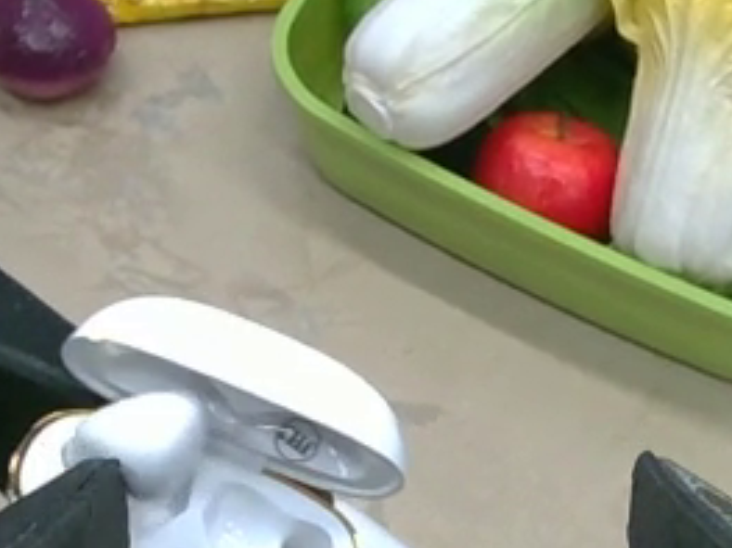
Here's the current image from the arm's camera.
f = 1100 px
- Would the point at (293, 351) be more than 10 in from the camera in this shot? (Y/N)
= N
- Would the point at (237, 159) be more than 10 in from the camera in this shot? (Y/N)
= Y
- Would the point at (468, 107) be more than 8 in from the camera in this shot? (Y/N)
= Y
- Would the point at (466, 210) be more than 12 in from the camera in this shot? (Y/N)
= Y
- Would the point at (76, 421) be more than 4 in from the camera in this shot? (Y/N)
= Y
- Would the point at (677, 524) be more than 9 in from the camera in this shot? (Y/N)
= N
